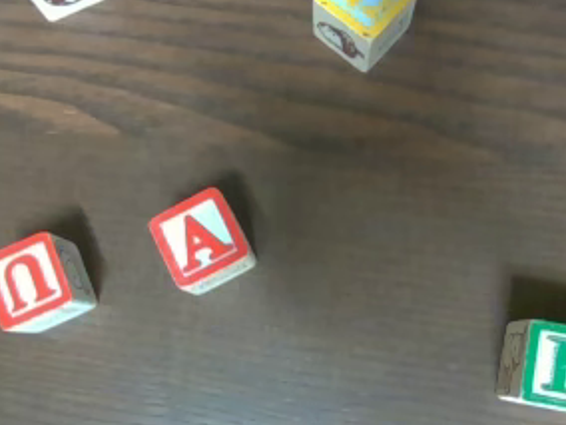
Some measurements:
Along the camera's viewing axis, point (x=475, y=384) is 25 cm out.
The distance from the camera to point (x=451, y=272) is 26 cm.
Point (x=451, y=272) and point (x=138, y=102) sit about 15 cm from each other.
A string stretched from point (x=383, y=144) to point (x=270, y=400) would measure 11 cm.
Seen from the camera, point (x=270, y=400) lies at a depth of 26 cm.
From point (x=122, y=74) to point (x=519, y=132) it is 17 cm.
